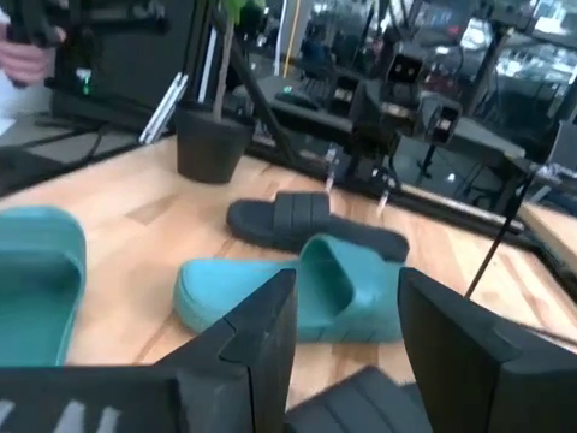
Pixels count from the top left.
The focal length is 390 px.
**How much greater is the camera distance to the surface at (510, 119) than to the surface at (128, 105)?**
approximately 274.3 centimetres

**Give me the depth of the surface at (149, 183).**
approximately 55.3 centimetres

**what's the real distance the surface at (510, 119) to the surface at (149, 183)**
approximately 389.7 centimetres

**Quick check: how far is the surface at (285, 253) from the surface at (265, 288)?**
approximately 38.8 centimetres

